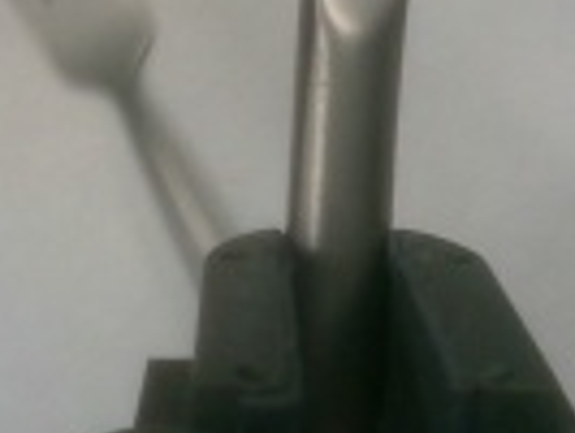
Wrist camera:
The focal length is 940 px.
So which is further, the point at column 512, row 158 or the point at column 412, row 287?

point at column 512, row 158

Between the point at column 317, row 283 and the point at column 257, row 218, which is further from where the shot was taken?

point at column 257, row 218

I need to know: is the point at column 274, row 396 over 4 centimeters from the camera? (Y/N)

Y.

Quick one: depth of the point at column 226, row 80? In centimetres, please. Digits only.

19.7

